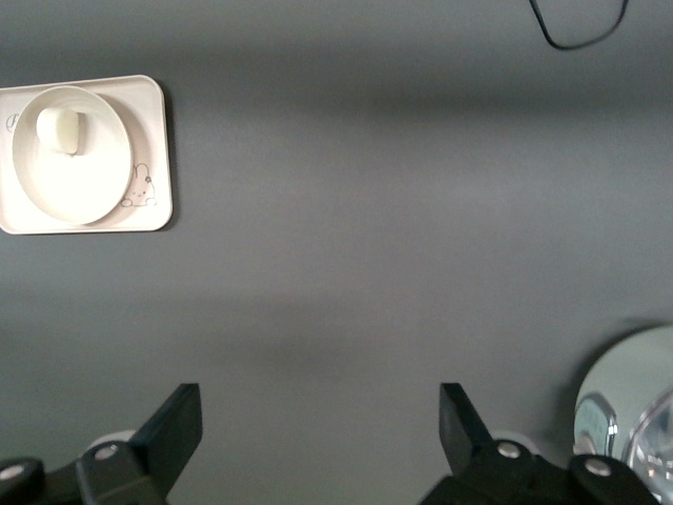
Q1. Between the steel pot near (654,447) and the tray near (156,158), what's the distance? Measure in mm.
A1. 752mm

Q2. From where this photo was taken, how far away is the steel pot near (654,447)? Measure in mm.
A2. 483mm

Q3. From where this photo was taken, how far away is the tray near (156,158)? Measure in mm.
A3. 591mm

